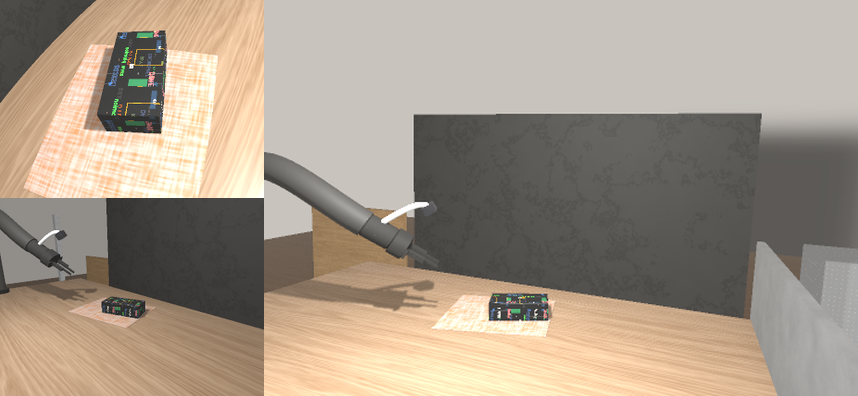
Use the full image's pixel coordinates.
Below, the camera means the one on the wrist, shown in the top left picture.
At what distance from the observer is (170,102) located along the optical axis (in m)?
0.336

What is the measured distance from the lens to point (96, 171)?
0.295 m

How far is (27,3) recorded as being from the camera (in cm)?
65.5

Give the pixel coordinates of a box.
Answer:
[135, 83]

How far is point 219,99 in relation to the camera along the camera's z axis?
327mm

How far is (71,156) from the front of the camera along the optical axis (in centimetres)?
31.3

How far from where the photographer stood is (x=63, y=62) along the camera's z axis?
1.410 ft

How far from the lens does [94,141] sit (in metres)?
0.322

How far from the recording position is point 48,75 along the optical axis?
418 millimetres

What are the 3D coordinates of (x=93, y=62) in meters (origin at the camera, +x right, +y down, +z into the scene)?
(-0.069, -0.066, 0.412)
